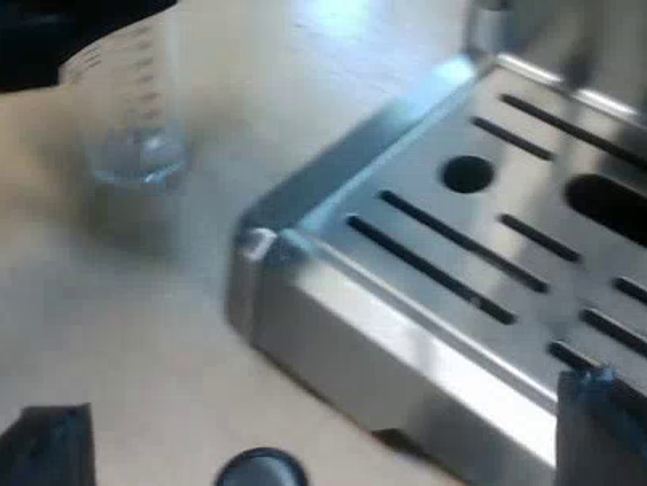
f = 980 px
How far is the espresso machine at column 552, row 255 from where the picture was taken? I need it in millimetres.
300 mm
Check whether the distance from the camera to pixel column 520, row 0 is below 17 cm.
Nope
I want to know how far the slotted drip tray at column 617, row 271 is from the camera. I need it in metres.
0.29 m
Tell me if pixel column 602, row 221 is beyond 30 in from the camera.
Nope
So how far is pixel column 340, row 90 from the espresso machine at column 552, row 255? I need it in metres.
0.18 m
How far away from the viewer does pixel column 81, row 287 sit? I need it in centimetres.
39 cm
